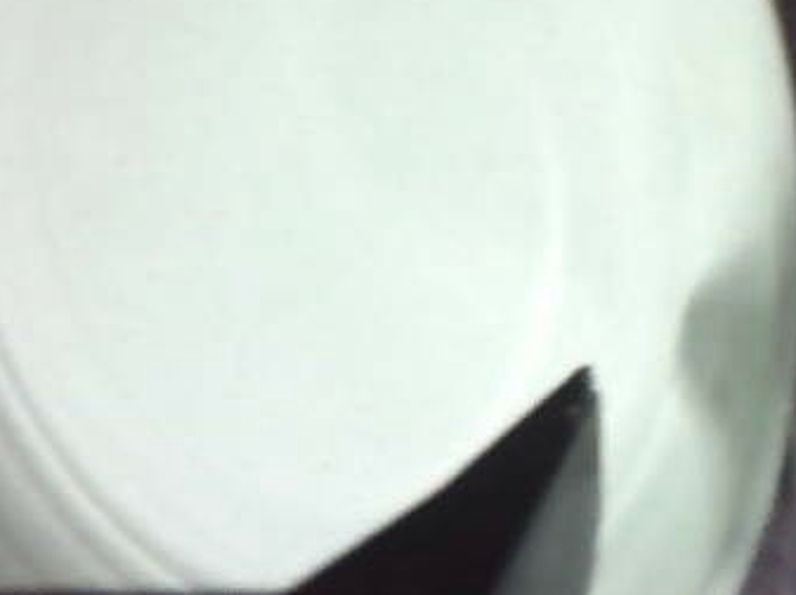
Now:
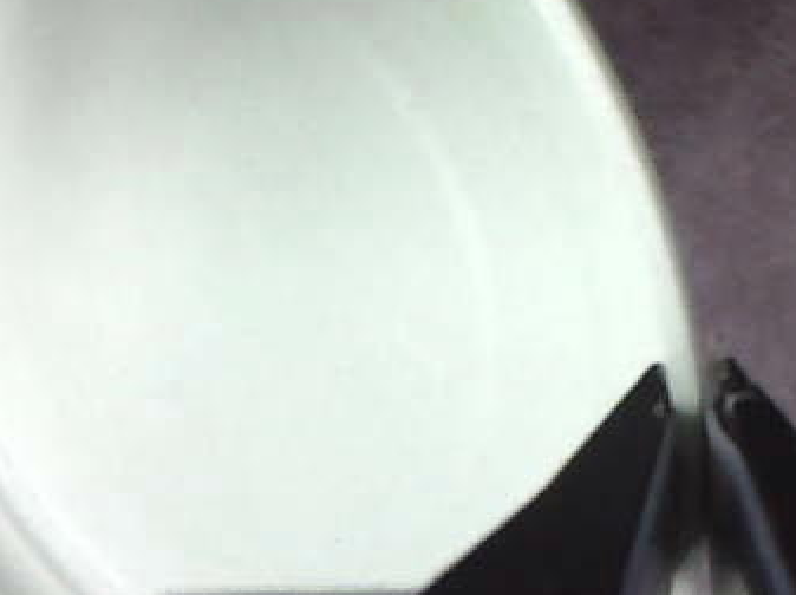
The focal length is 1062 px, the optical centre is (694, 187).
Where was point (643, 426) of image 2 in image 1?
on the gripper
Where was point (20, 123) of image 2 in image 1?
out of view
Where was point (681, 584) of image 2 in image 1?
moved
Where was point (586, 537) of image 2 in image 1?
on the gripper
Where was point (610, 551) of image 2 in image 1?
on the gripper
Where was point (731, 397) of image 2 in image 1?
on the gripper
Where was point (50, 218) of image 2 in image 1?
out of view
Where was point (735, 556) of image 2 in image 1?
on the gripper
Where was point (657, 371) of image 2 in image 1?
on the gripper
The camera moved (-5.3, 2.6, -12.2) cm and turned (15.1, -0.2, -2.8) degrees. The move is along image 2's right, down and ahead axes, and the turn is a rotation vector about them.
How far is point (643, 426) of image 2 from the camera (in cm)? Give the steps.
In image 1: it moves with the camera, so can't triangulate
Depth by eye ≈ 11.0 cm
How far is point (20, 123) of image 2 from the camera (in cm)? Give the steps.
In image 1: out of view, so can't triangulate
Depth by eye ≈ 17.8 cm
